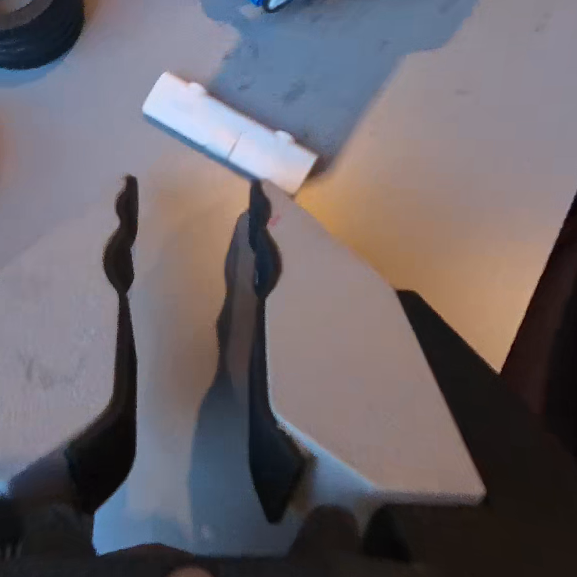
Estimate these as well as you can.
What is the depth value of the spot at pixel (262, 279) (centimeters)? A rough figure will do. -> Approximately 11 centimeters.
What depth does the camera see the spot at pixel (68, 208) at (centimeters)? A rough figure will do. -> Approximately 16 centimeters.
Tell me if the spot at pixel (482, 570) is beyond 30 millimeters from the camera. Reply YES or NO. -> YES.
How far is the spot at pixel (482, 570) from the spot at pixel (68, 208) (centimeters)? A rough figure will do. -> Approximately 14 centimeters.
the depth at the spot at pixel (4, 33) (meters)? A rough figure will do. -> Approximately 0.14 meters.
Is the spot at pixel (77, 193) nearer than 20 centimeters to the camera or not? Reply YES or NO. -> YES.
